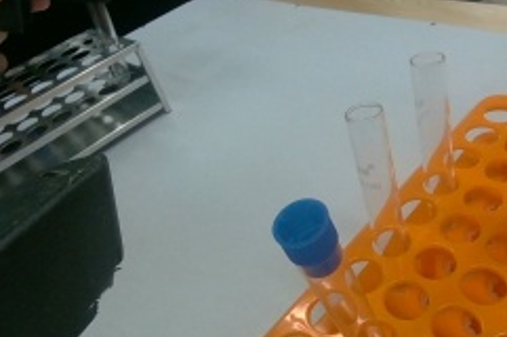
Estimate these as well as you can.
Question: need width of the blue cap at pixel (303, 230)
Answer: 14 mm

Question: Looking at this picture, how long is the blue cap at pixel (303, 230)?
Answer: 22 mm

